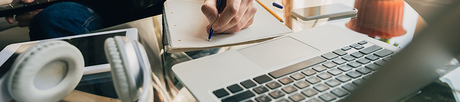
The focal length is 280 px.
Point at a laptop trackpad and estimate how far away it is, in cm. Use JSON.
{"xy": [276, 51], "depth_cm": 36.7}
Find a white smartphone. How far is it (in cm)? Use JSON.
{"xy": [323, 11], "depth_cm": 54.4}
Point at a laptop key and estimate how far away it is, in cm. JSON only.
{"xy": [297, 67], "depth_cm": 32.2}
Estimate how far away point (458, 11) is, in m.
0.18
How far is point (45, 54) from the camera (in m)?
0.22
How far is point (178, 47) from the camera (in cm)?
39.4
